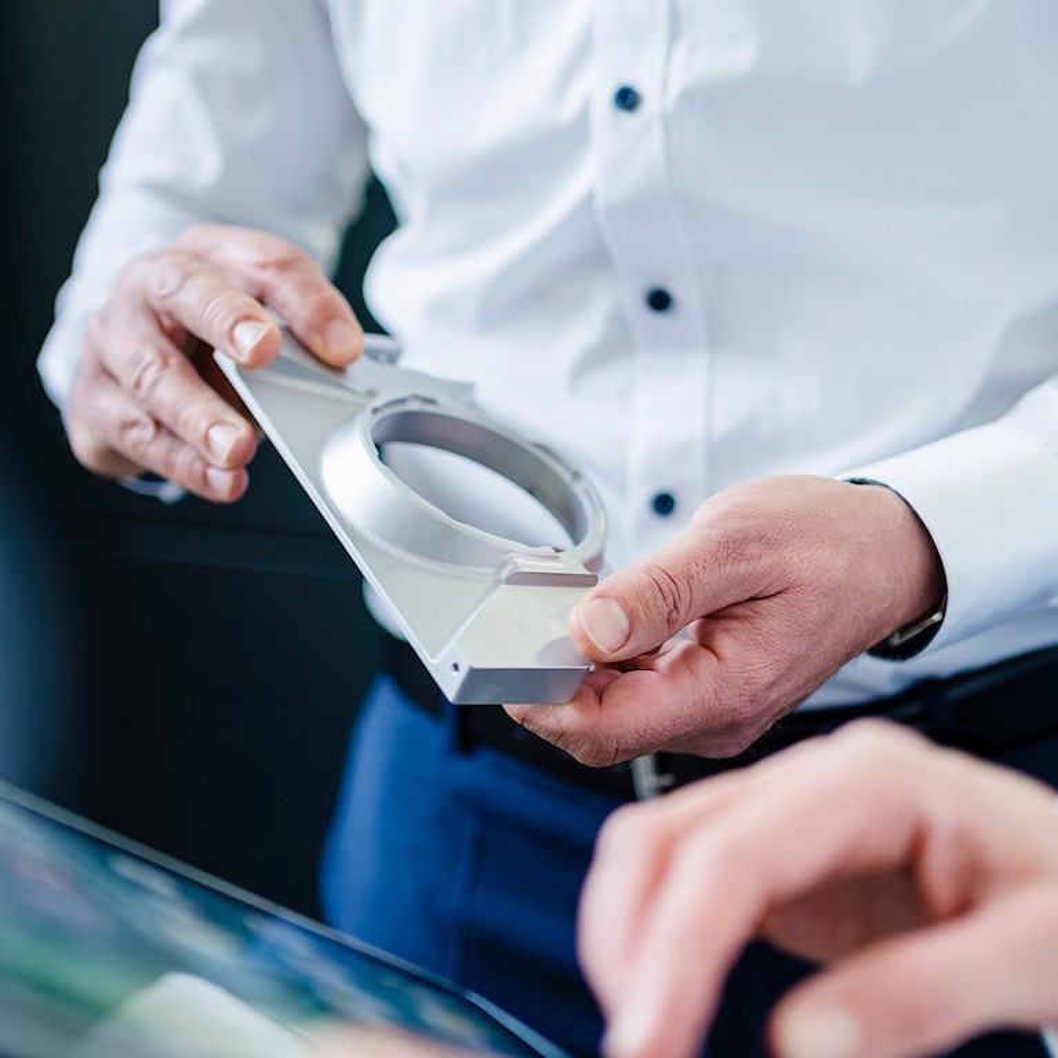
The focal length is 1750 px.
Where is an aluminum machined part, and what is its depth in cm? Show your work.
Location: (420, 542)
Edge pixels: (284, 330), (580, 683)
Span in pixels = √((580 − 284)² + (683 − 330)²) = 461 px
Physical span ≈ 15.0 cm
Distance = focal length × physical span ÷ span in pixels = 1750 × 15.0 ÷ 461 = 56.9 cm
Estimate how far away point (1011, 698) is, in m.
0.715
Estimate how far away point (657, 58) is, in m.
0.688
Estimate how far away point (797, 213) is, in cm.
69.1
